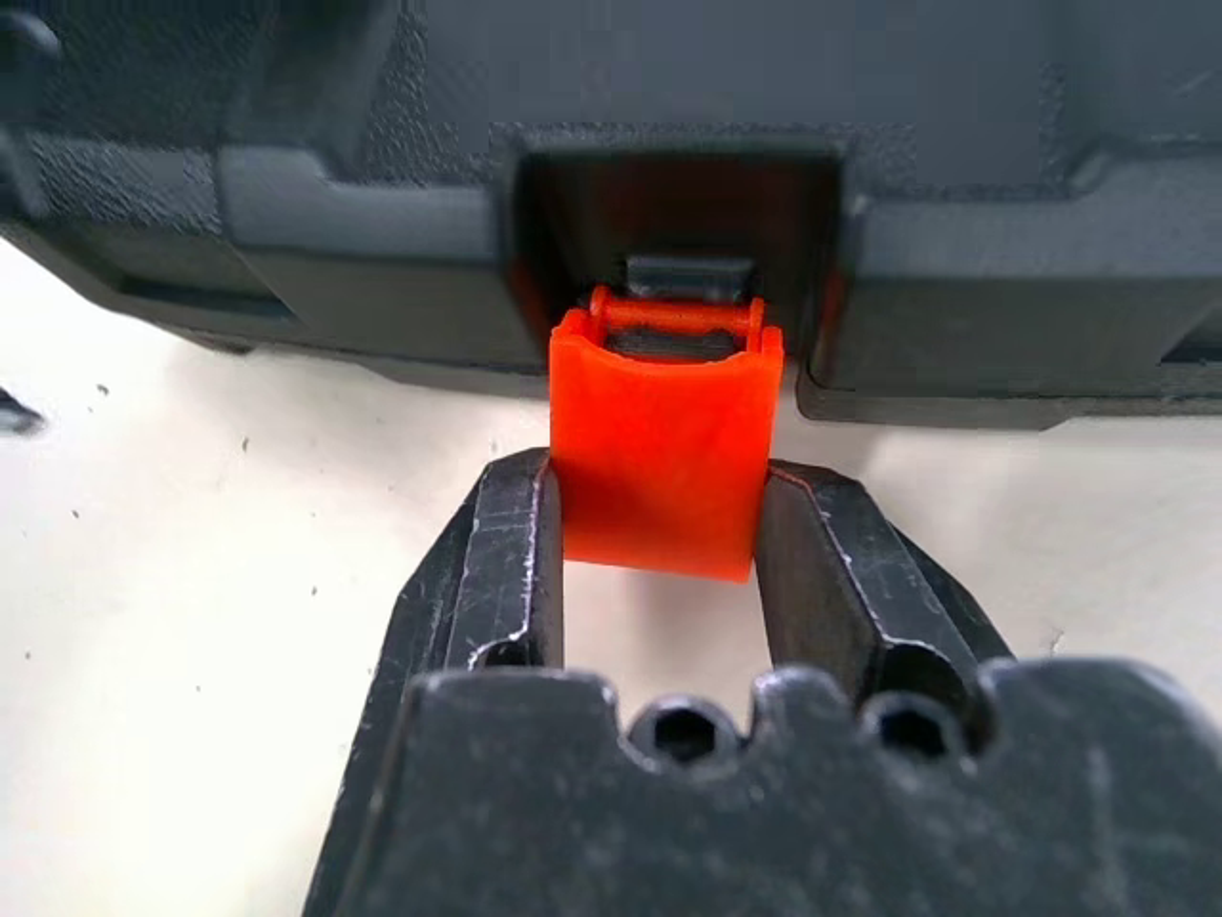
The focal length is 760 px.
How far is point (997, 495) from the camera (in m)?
0.12
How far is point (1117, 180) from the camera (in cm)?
6.9
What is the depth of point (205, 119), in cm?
9.1
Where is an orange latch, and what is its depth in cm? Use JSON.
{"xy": [659, 440], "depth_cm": 9.1}
